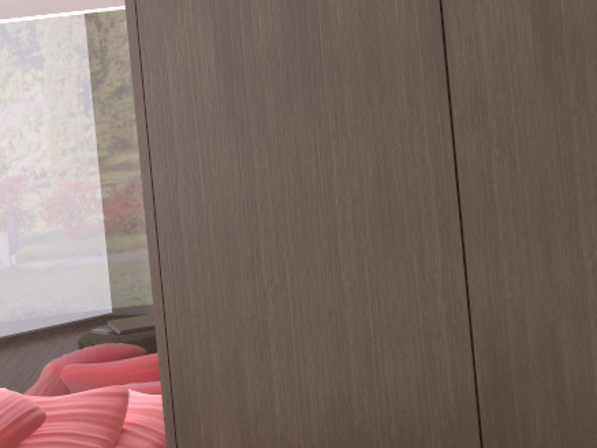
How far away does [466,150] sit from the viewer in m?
2.64

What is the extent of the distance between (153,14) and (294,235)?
23.2 inches

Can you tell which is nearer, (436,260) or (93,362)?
(436,260)

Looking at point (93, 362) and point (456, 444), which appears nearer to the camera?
point (456, 444)

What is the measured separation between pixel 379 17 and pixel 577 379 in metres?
0.90

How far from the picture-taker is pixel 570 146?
8.57ft

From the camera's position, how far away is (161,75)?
271cm

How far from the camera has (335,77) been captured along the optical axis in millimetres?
2665

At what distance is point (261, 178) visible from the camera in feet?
8.85

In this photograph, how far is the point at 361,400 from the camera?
270cm

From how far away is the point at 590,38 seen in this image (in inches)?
102

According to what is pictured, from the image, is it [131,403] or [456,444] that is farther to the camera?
[131,403]

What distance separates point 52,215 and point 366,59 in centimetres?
126

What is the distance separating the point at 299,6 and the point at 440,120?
1.32 ft

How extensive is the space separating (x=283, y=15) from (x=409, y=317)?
28.4 inches

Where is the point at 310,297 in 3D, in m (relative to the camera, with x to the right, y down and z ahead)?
(0.03, 0.16, 2.70)

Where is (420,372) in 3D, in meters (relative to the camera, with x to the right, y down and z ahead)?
(0.27, 0.32, 2.68)

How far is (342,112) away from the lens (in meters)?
2.67

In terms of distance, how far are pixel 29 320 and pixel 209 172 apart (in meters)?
1.08

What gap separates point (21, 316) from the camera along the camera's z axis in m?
3.54

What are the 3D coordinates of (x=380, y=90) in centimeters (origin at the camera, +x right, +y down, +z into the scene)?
(18, -29, 265)
